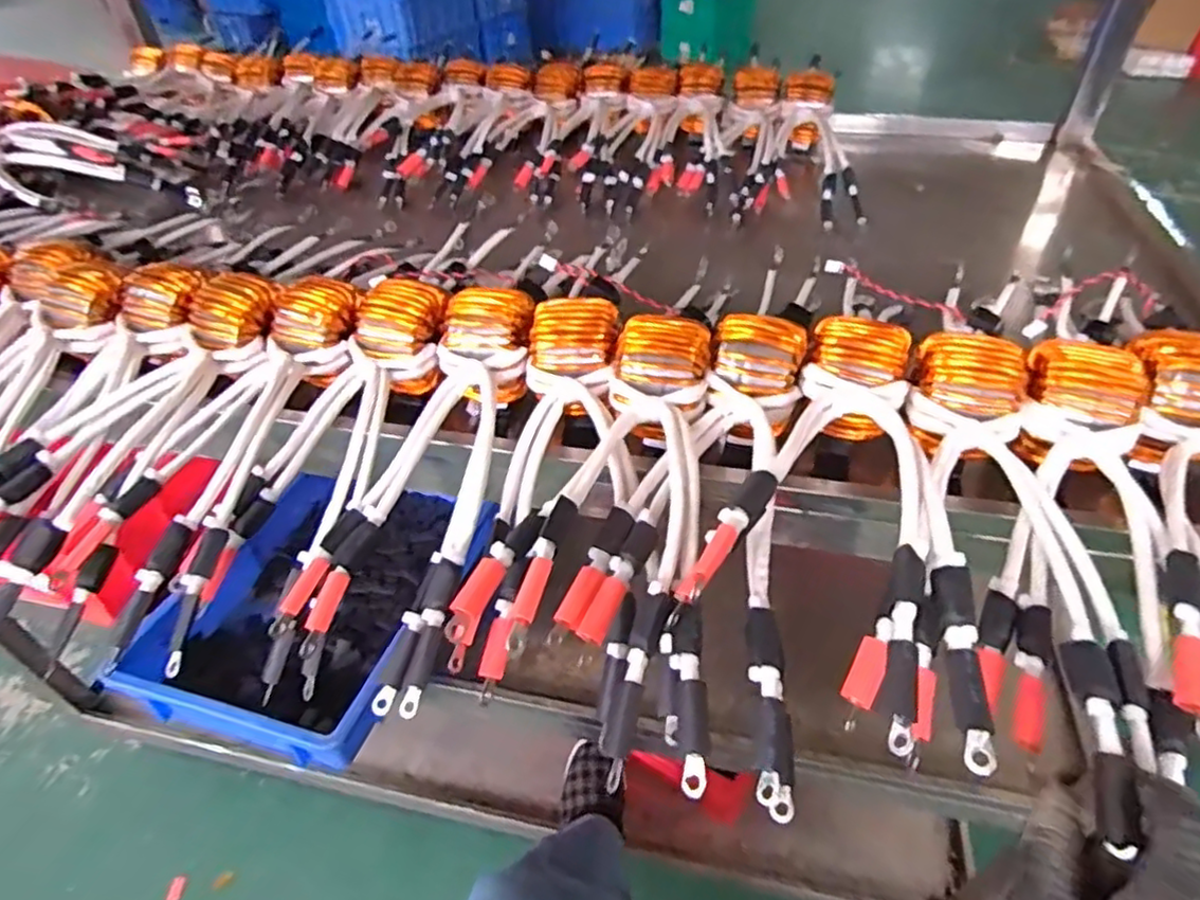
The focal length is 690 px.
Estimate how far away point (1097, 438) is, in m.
0.36
